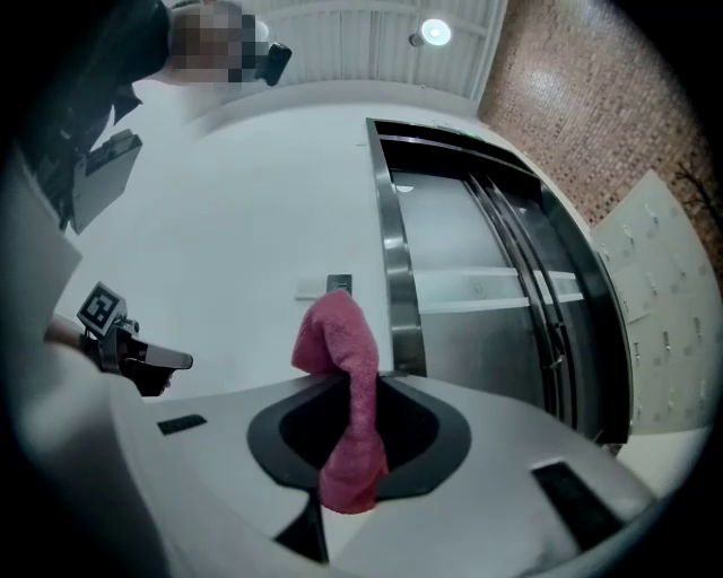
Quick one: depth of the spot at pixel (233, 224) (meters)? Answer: 0.677
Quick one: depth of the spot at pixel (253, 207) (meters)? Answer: 0.726
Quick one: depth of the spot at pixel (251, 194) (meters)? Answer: 0.770
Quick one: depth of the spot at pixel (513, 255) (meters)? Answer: 0.834
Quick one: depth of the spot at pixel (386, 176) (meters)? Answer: 0.812
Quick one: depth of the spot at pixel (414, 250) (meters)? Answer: 0.865
